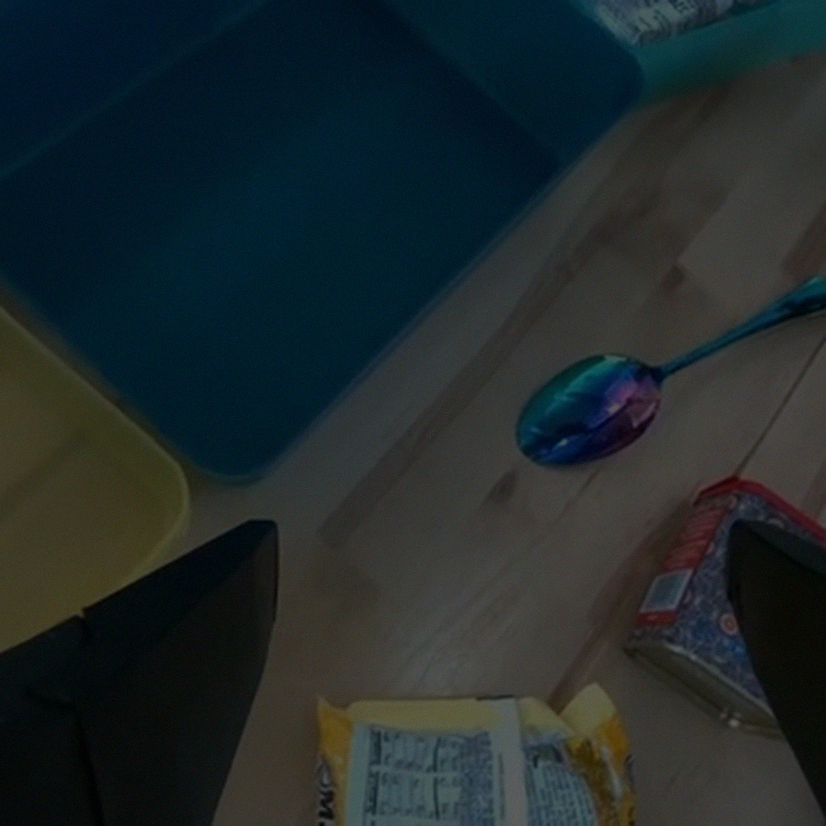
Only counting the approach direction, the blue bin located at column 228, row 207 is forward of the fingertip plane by 0.243 meters.
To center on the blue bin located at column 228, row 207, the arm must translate left.
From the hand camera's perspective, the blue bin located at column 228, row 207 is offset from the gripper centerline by 0.032 meters up.
